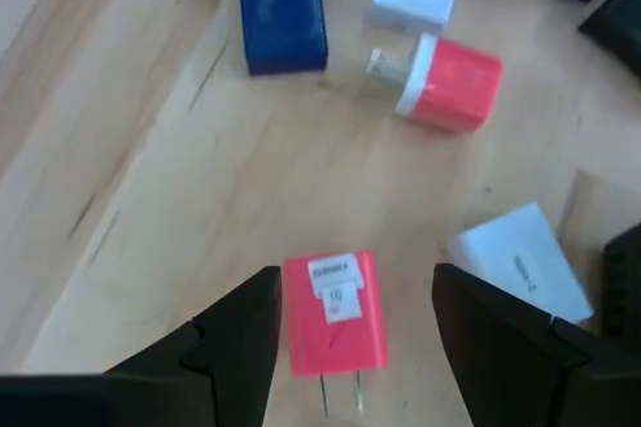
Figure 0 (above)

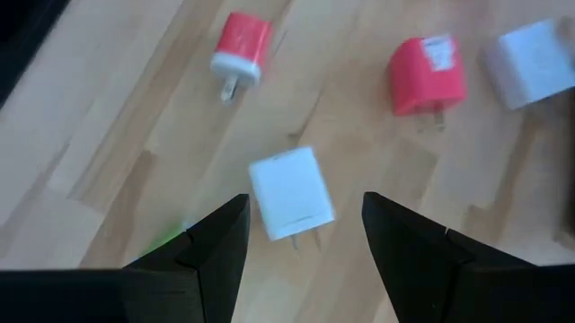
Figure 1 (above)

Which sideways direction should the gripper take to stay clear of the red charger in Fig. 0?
left
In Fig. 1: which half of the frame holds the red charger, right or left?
right
